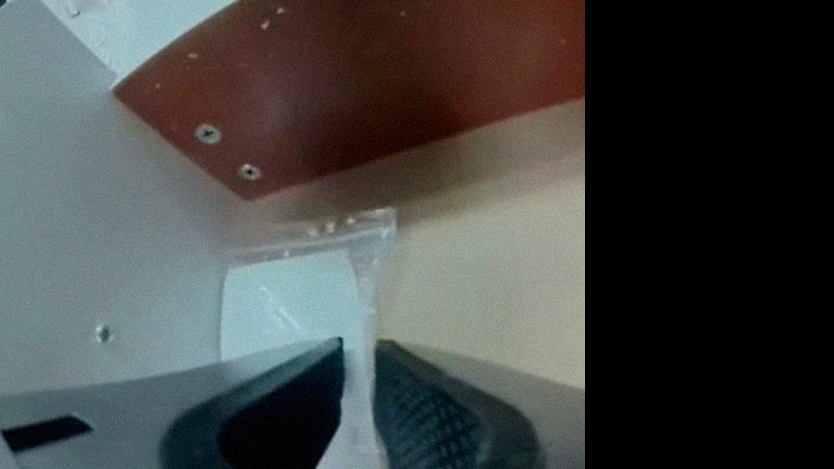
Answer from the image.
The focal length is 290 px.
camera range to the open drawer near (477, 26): 7.5 cm
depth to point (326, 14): 8.3 cm
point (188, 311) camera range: 15.0 cm
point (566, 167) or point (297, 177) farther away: Point (297, 177)
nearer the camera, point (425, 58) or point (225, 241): Point (425, 58)
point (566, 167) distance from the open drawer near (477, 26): 7.5 cm
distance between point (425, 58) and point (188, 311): 15.8 cm
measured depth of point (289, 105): 11.8 cm
